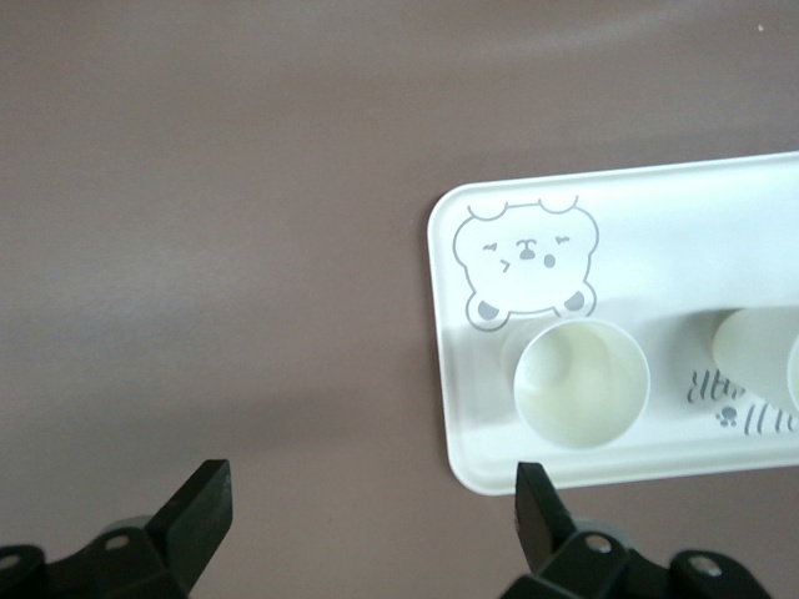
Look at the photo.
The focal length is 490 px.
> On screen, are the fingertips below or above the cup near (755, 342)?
In the photo, the fingertips are below the cup near (755, 342).
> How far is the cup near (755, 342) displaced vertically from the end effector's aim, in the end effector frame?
Just 2.7 cm up.
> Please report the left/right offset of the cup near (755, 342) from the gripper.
23.1 cm right, roughly.
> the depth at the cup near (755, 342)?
It's 30.0 cm away.
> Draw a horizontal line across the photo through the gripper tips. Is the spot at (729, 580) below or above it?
In the photo, the spot at (729, 580) is below the gripper tips.
